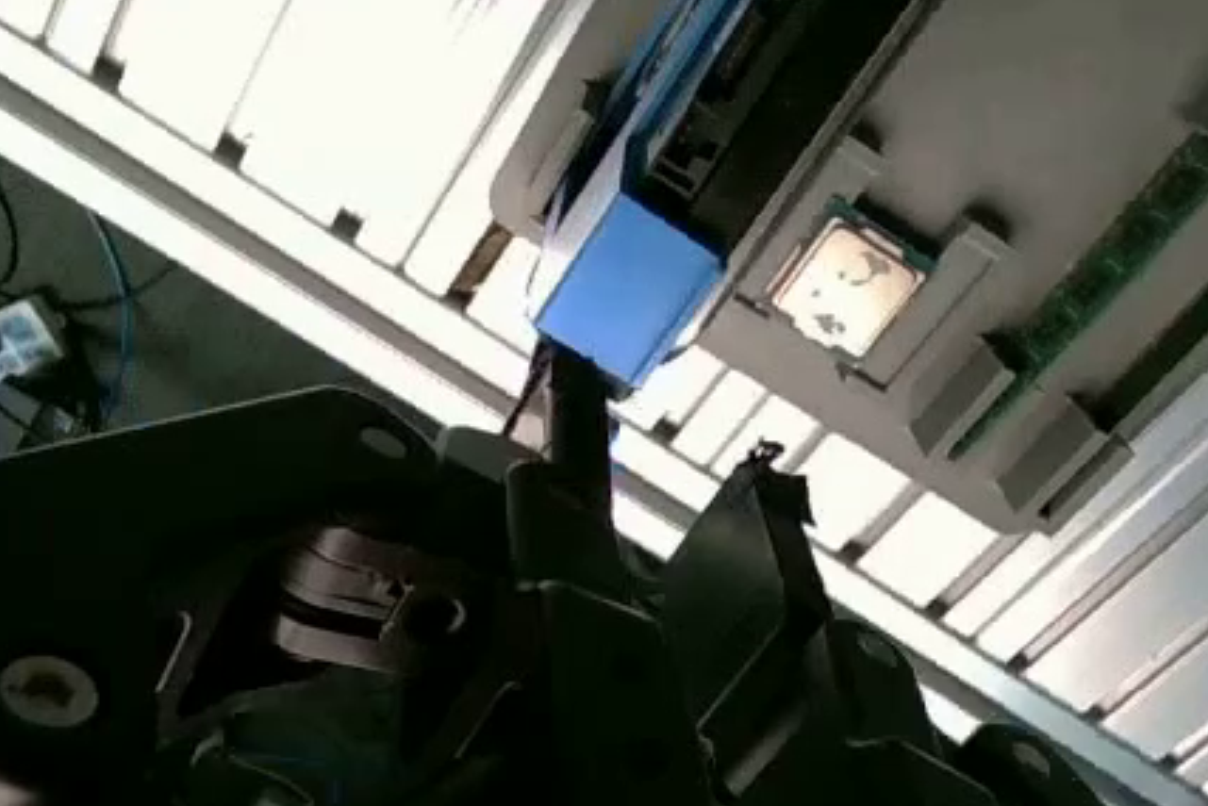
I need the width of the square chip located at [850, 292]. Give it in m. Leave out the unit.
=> 0.034
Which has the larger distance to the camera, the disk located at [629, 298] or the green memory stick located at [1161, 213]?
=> green memory stick
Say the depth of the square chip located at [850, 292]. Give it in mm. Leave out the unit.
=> 318
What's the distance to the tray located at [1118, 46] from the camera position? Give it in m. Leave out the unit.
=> 0.292
